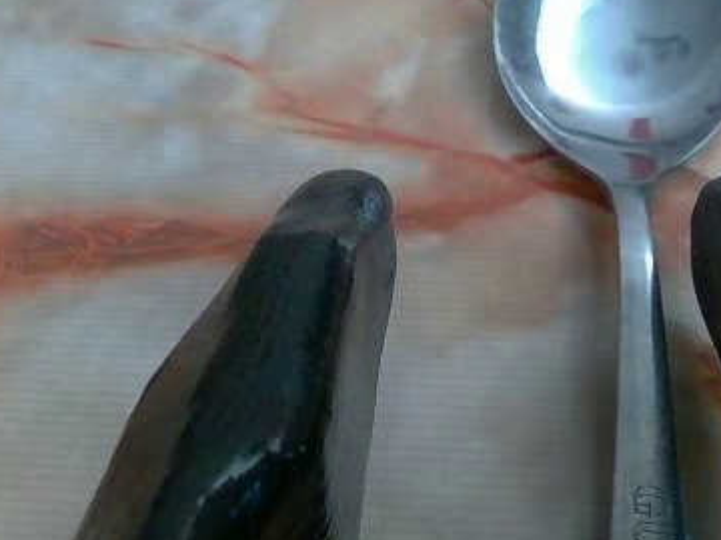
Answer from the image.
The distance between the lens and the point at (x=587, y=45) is 126 mm.
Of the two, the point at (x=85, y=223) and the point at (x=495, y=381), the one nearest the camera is the point at (x=495, y=381).
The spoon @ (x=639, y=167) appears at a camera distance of 117 mm.
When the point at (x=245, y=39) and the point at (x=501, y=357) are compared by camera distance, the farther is the point at (x=245, y=39).
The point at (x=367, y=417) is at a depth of 93 mm.
